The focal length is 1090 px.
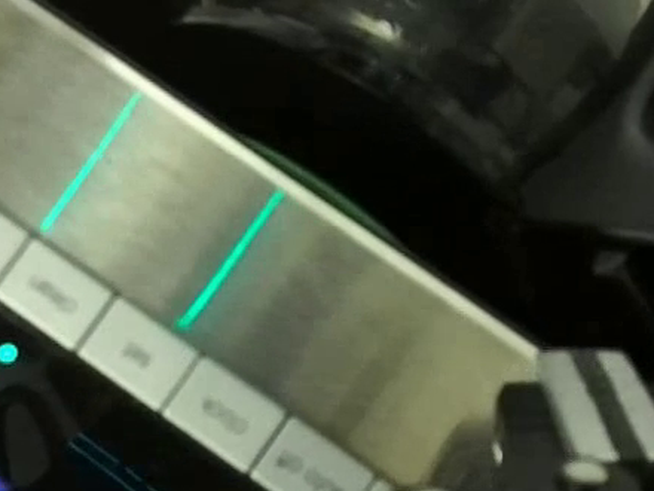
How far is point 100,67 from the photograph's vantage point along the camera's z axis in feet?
0.62

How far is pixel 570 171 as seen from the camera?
0.21 meters

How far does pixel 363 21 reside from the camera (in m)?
0.24

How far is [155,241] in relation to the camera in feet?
0.58

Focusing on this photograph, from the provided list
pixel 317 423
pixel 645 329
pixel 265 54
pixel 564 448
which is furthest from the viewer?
pixel 265 54

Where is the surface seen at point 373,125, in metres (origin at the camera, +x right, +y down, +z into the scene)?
(0.010, -0.025, 0.229)

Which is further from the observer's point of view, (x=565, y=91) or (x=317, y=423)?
(x=565, y=91)

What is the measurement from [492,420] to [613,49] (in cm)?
10.7

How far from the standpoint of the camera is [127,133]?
0.18m

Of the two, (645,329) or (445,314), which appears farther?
(645,329)

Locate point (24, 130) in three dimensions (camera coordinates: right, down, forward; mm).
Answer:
(-49, -18, 182)

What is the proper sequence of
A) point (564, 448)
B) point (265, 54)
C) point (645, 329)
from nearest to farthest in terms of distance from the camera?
point (564, 448) < point (645, 329) < point (265, 54)

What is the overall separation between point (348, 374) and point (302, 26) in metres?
0.09

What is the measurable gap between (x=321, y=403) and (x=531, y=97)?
3.87 inches

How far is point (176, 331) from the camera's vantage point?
16.9 centimetres

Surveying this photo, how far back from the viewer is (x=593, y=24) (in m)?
0.24

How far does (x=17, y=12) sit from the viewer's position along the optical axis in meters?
0.19

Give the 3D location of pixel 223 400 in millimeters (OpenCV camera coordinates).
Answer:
(-15, 24, 165)

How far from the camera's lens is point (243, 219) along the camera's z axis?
0.18 metres

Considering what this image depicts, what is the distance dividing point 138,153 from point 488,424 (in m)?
0.07

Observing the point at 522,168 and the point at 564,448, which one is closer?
the point at 564,448

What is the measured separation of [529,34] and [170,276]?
0.358ft
